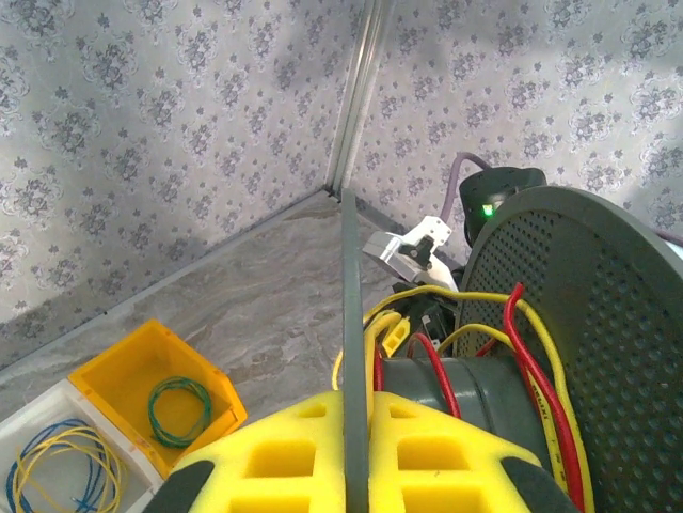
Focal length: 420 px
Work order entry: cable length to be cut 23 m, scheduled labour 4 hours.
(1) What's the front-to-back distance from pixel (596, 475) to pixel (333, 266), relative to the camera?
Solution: 711 millimetres
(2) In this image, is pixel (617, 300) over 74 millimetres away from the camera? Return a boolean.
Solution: true
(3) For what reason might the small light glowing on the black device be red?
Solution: The small light on the black device is green, not red.
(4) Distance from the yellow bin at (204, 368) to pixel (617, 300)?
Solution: 518 millimetres
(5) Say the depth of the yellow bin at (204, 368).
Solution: 538 millimetres
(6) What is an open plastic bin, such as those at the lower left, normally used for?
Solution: Storing and sorting small items.
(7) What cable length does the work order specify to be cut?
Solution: The work order specifies a cable length of 23 m.
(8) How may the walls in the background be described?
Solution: The walls are covered in pale wallpaper with a repeating floral pattern.
